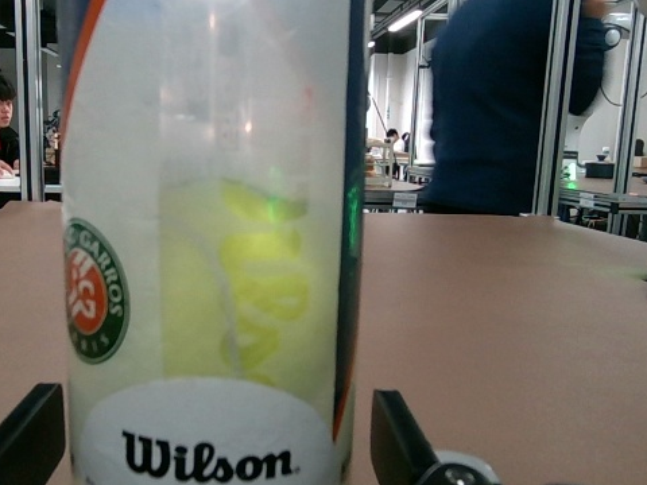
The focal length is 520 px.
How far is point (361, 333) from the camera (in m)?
0.424
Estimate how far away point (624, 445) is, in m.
0.269
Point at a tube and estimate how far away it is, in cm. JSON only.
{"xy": [213, 160], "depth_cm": 9.6}
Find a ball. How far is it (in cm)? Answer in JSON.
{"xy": [254, 288], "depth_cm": 10.0}
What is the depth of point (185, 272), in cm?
9.9
